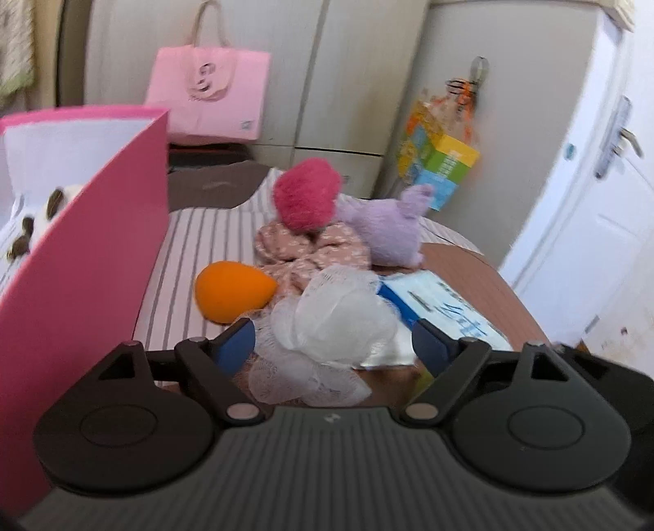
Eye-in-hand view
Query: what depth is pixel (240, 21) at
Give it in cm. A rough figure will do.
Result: 65
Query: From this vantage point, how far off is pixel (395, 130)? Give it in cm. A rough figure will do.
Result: 104
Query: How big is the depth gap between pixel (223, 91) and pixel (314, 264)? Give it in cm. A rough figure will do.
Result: 47
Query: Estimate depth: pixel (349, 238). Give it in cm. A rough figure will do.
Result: 23
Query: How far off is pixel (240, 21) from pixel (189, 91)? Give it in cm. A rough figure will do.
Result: 26
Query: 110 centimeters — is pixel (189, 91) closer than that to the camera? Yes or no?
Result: yes
